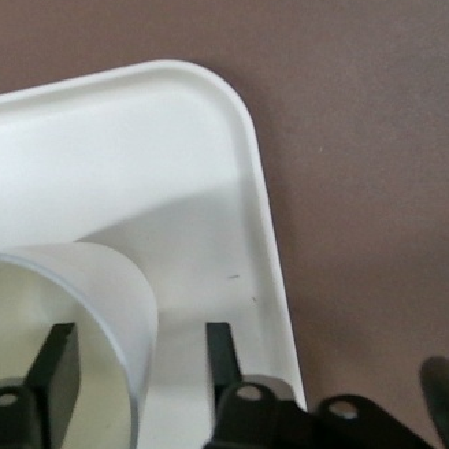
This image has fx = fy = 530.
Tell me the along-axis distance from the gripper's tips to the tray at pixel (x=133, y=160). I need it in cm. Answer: 4.8 centimeters.
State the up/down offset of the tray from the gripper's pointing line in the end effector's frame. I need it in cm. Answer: Up 5.3 centimeters.
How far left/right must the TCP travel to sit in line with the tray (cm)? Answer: Left 0.5 centimeters.
